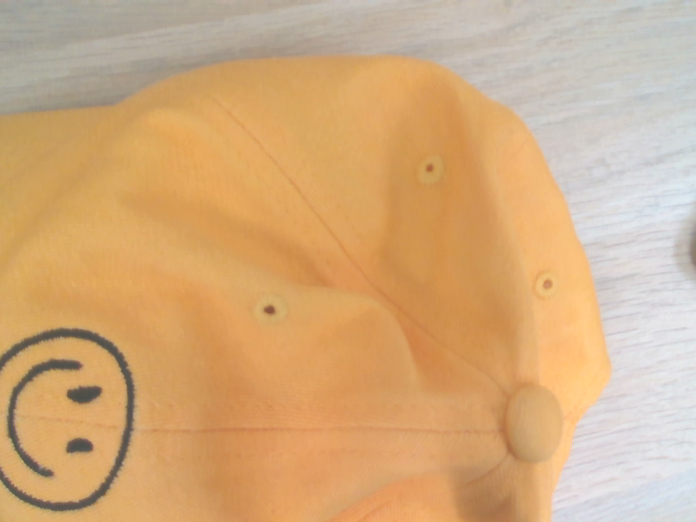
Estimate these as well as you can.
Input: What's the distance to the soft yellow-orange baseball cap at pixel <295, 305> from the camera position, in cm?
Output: 15.1
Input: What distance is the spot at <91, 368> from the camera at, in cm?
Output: 14.5
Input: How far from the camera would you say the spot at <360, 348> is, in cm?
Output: 14.9
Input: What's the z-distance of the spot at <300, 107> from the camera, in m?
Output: 0.163
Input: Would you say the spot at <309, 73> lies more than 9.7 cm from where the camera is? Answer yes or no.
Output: yes
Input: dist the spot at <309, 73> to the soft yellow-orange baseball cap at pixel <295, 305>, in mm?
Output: 60
